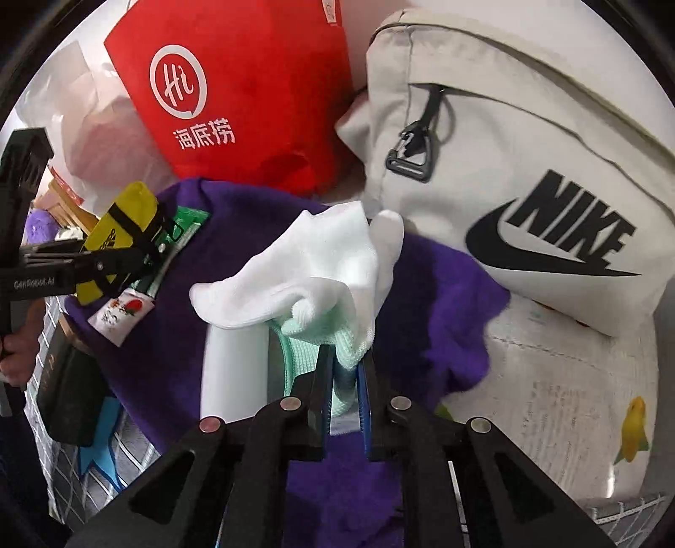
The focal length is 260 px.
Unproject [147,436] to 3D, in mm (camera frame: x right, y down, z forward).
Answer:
(-141, 107, 123)

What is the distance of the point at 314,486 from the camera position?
12.1 cm

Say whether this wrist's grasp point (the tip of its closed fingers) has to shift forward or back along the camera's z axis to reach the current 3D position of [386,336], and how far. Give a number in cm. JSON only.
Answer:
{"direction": "forward", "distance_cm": 2.4}

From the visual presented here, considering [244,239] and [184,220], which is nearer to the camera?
[244,239]

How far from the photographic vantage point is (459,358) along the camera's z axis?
12.1 cm

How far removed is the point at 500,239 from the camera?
0.14 metres

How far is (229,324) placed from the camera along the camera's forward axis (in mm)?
109

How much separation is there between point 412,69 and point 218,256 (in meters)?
0.22

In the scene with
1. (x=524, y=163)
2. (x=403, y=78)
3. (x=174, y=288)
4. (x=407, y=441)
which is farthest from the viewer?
(x=174, y=288)

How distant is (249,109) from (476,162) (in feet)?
0.55

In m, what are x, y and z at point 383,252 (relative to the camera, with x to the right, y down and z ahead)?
(0.021, -0.018, 0.133)

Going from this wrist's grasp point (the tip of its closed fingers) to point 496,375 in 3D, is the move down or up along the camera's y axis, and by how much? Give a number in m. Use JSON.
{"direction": "down", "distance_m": 0.023}

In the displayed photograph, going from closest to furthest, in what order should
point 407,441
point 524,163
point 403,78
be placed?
point 407,441 → point 524,163 → point 403,78

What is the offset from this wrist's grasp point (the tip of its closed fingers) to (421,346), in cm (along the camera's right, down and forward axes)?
(4.3, -0.3, 1.0)

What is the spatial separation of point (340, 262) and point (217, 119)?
0.595ft

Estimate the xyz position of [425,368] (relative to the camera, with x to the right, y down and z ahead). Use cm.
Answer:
(4.4, 4.3, 12.8)

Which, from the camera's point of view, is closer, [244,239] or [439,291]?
[439,291]

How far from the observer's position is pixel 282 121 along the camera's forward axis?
0.543 feet

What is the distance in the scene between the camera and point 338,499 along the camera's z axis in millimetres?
114

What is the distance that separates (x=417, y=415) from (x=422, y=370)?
0.202ft

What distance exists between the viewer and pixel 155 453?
0.14 meters

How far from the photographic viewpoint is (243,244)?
0.736ft

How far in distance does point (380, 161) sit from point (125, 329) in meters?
0.25

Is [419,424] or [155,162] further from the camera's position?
[155,162]

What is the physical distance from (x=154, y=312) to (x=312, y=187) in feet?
0.63

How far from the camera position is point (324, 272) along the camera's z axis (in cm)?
12.3

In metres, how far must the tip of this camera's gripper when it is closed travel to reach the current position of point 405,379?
0.04
